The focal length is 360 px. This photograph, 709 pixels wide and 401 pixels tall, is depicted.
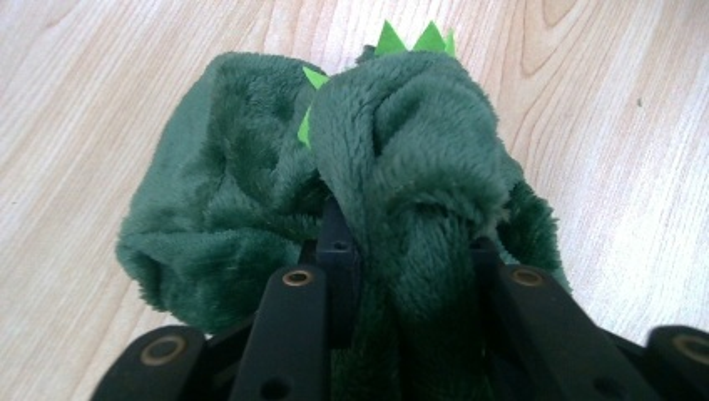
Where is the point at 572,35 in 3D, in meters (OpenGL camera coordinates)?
(0.104, 0.079, -0.172)

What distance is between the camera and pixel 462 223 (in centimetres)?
8.0

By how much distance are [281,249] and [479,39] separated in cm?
13.9

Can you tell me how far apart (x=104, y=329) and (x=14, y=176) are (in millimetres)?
85

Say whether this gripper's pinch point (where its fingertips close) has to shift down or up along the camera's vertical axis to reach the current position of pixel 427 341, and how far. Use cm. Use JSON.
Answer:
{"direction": "down", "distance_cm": 2.2}

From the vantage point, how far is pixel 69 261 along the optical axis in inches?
6.41

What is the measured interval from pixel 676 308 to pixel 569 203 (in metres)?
0.062

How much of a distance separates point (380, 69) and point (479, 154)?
0.032 m

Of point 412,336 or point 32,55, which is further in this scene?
point 32,55

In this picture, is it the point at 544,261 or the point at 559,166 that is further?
the point at 559,166

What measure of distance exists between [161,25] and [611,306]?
245 mm

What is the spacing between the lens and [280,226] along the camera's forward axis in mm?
104

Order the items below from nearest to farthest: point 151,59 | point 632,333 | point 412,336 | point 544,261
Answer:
point 412,336, point 544,261, point 632,333, point 151,59

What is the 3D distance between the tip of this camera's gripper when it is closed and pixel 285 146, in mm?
39

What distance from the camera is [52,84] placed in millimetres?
174

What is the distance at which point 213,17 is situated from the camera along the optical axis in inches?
6.95

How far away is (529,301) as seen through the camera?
2.57 inches

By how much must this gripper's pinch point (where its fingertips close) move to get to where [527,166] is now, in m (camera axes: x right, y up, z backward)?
(0.069, 0.023, -0.051)

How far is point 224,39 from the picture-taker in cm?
17.5

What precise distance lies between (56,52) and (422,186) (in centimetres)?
20.1

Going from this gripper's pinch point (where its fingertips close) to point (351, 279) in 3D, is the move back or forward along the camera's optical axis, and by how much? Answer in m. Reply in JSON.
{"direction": "back", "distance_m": 0.036}

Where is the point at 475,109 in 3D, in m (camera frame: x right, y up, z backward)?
(0.028, 0.021, -0.085)

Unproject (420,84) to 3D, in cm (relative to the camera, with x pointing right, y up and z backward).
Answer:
(1.6, 2.8, -8.6)

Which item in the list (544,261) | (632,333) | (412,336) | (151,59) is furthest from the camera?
(151,59)

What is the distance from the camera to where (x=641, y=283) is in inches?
6.17

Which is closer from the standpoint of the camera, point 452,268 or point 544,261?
point 452,268

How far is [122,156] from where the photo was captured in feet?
0.553
